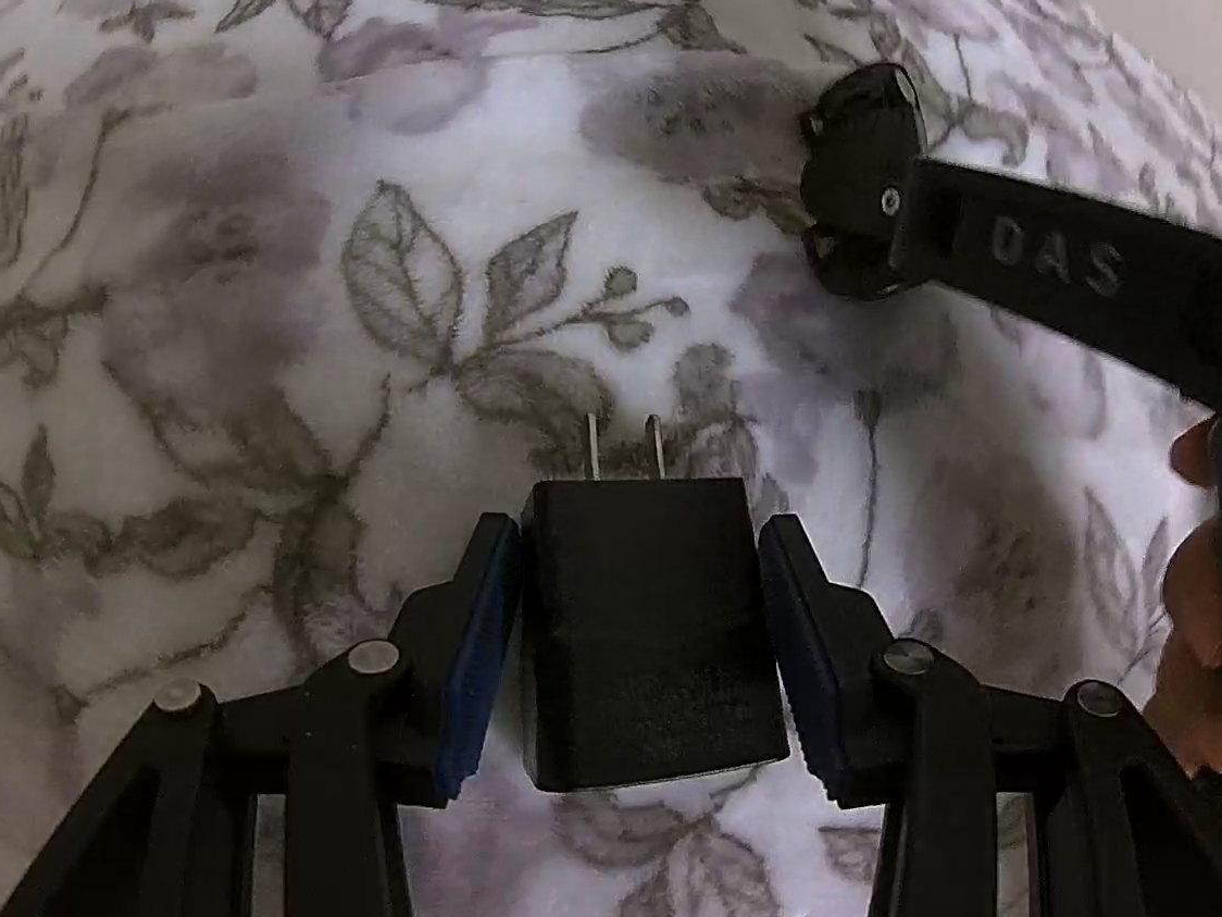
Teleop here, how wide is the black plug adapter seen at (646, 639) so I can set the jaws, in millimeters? 40mm
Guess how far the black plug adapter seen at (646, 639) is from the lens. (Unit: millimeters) 101mm
